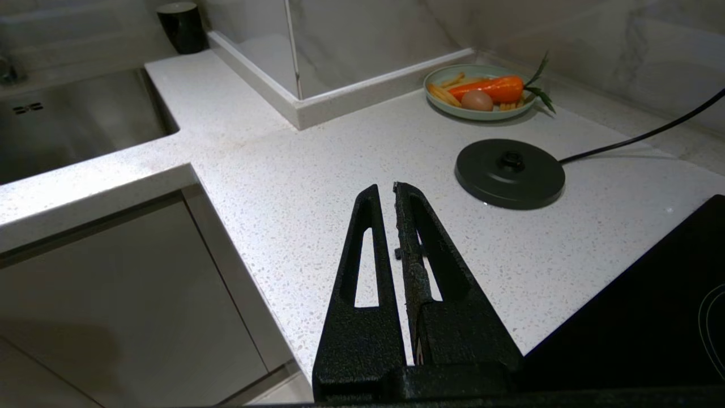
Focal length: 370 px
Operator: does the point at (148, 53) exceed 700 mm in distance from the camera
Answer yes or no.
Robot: Yes
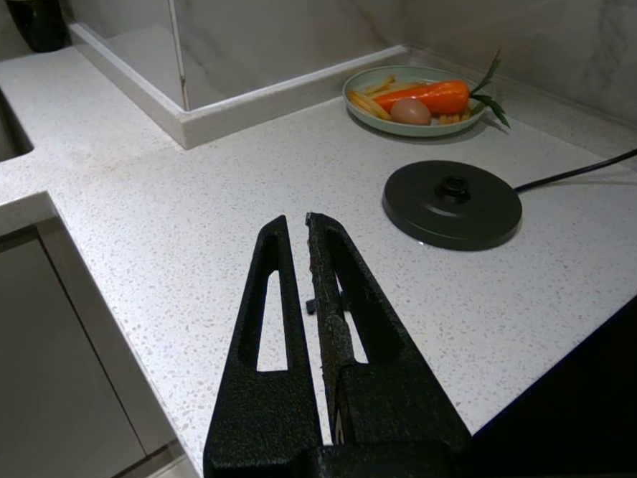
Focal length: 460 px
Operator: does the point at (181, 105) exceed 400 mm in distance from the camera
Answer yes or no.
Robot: Yes
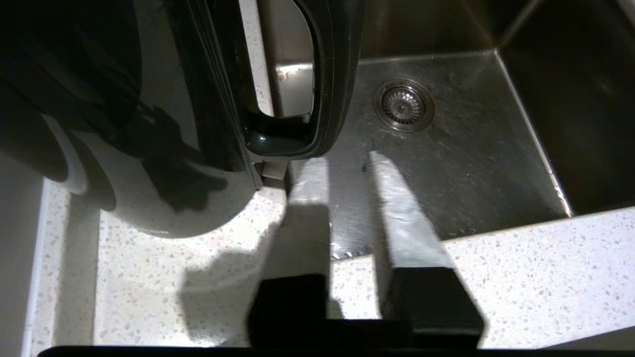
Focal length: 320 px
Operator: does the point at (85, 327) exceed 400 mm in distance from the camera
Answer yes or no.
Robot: No
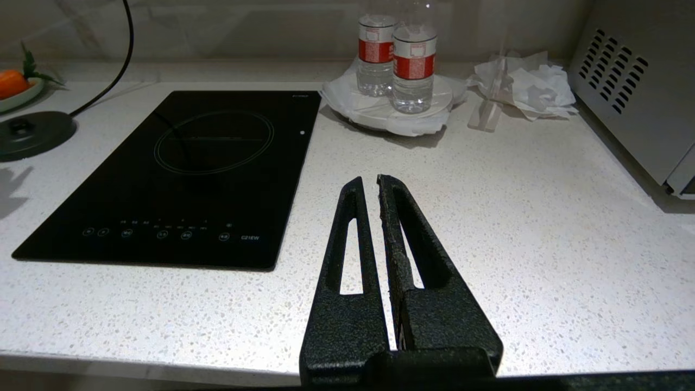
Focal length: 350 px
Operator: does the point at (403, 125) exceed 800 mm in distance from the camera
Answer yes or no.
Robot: No
